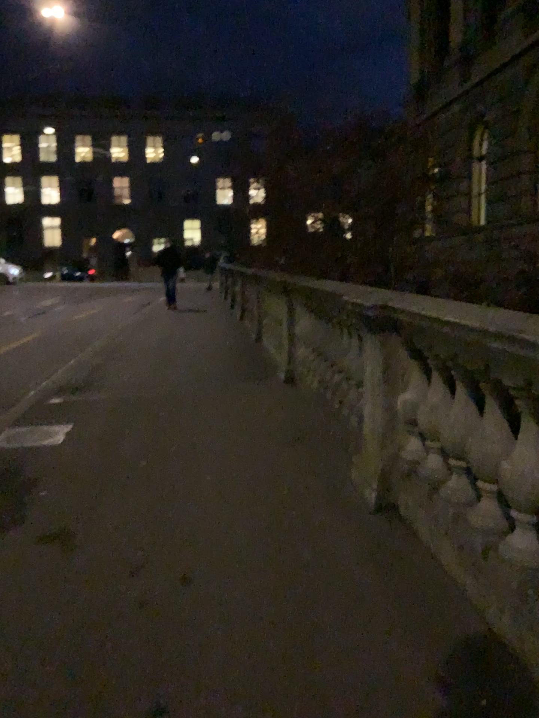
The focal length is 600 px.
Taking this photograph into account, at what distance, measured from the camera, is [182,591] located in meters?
2.37

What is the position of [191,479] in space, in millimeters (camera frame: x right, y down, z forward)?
(-460, 765, 3580)

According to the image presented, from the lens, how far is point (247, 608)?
2229mm

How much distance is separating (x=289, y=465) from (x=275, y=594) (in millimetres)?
1446

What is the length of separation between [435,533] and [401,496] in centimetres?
45

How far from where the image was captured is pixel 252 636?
2.07 meters

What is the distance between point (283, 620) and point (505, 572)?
30.7 inches

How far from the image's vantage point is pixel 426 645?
1.97 meters

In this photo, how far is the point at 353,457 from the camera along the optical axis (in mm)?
3496

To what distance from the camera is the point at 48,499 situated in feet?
11.1

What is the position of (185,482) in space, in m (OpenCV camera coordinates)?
(-0.49, 0.77, 3.54)

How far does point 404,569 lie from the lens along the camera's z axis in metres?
2.44

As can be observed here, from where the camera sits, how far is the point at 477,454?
2.25 metres

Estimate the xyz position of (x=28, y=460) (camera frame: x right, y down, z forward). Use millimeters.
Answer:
(-1624, 737, 4070)

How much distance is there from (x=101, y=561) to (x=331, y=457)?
1667mm

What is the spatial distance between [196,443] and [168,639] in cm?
222

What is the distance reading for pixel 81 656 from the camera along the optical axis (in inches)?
78.8
